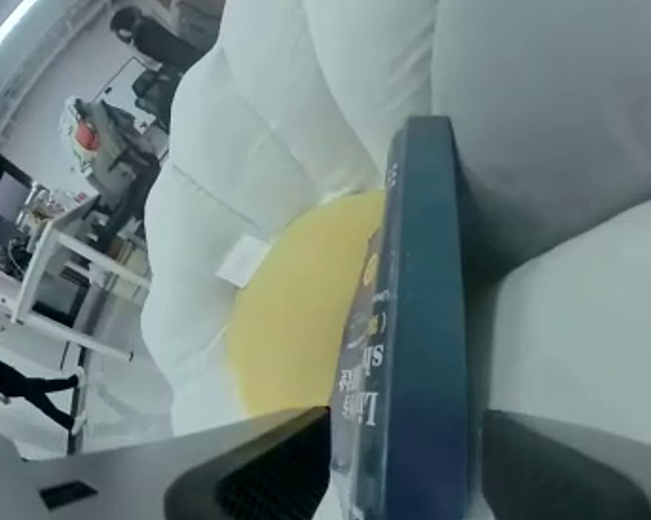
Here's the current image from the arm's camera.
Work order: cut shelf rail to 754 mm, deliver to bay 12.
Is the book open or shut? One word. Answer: Shut
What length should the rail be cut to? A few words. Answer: 754 mm
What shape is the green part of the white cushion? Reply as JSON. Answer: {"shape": "round", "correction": "that part is yellow, not green"}
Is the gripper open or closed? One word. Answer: Open
From the camera's point of view, which is nearer: the spot at [348, 297] or the book at pixel [412, 272]? Answer: the book at pixel [412, 272]
